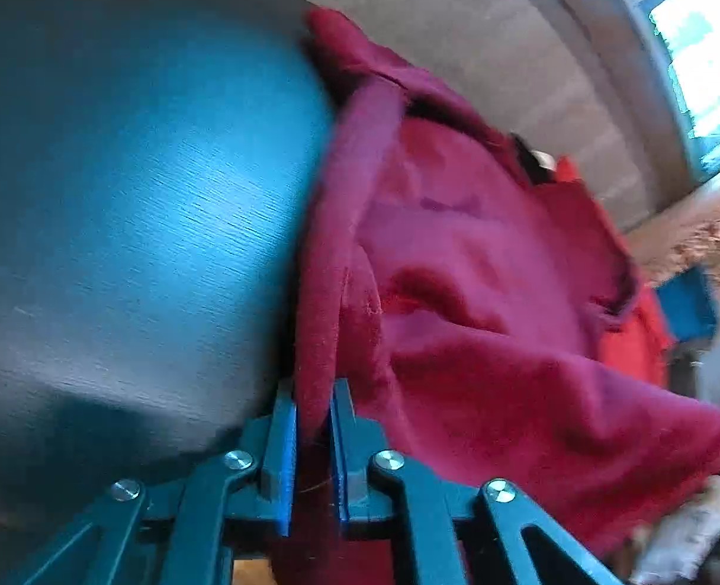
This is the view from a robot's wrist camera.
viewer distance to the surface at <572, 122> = 68.6 centimetres.
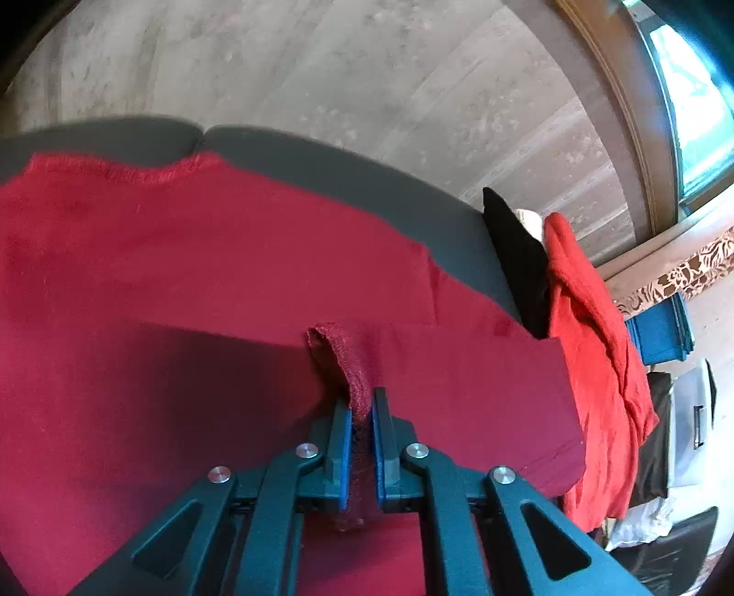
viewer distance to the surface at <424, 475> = 7.1 centimetres.
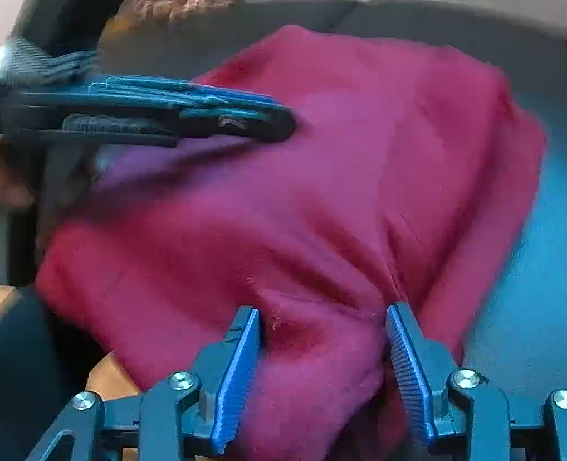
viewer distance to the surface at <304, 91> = 19.6 centimetres.
